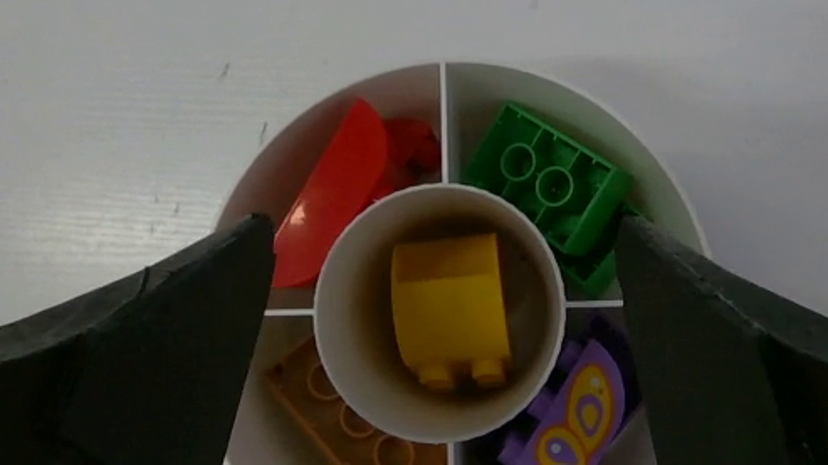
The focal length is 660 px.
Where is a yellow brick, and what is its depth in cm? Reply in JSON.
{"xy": [450, 308], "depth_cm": 16.9}
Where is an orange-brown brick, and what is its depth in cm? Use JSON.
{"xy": [348, 438], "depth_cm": 20.1}
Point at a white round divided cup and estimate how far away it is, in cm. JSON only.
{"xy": [654, 183], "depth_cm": 19.7}
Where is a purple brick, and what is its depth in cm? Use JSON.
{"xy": [553, 464], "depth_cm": 18.3}
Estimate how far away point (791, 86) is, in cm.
28.4
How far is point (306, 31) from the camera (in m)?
0.310
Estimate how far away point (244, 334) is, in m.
0.136
